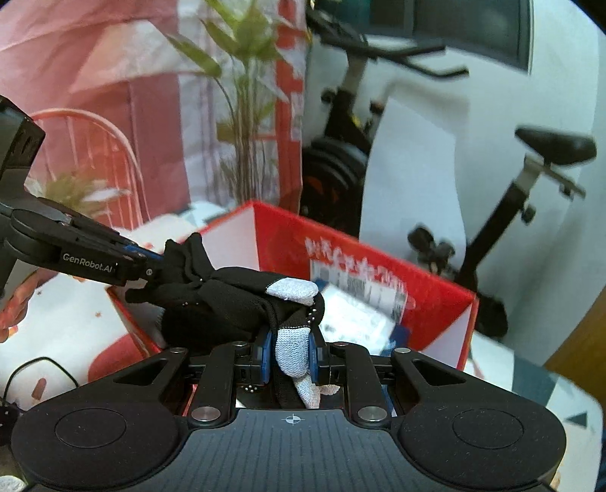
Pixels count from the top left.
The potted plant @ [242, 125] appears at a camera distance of 637 millimetres.
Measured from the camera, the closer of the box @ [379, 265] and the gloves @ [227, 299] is the gloves.
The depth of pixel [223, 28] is 445 millimetres.
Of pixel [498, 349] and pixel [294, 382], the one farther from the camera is pixel [498, 349].
